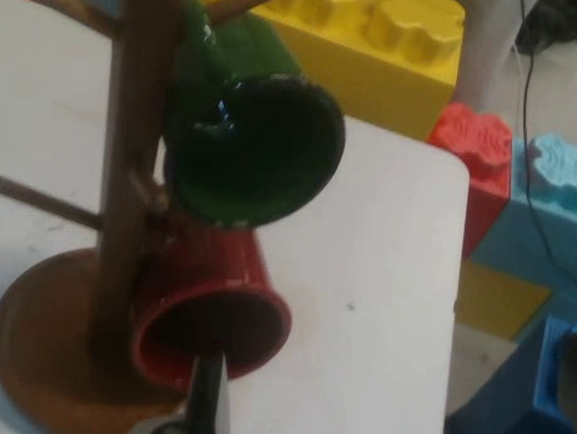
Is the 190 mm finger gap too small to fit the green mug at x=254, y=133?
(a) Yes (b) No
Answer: b
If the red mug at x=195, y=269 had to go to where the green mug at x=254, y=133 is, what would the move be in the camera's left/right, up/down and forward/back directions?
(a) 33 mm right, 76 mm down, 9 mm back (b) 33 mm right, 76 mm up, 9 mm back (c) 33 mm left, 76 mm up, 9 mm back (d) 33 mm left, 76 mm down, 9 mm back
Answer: b
